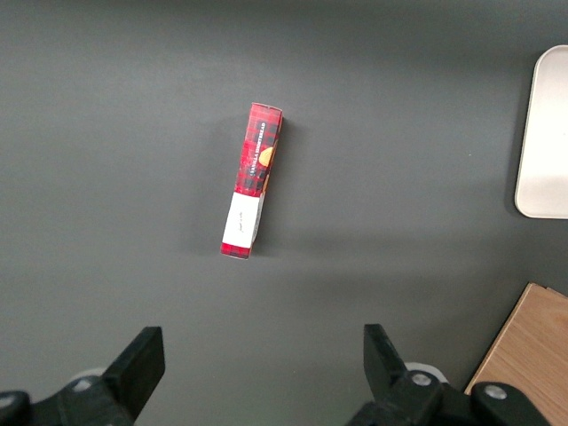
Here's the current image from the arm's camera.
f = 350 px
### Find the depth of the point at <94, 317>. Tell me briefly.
Close to 57.9 cm.

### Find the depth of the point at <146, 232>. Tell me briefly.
Close to 55.2 cm.

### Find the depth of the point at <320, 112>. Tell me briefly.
Close to 52.1 cm.

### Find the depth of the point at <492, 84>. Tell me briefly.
Close to 52.0 cm.

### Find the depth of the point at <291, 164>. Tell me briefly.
Close to 53.7 cm.

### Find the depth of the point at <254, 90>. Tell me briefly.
Close to 51.2 cm.

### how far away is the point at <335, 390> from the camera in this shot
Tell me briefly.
Its depth is about 61.9 cm.

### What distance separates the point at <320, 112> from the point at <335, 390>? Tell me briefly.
It comes to 48.4 cm.

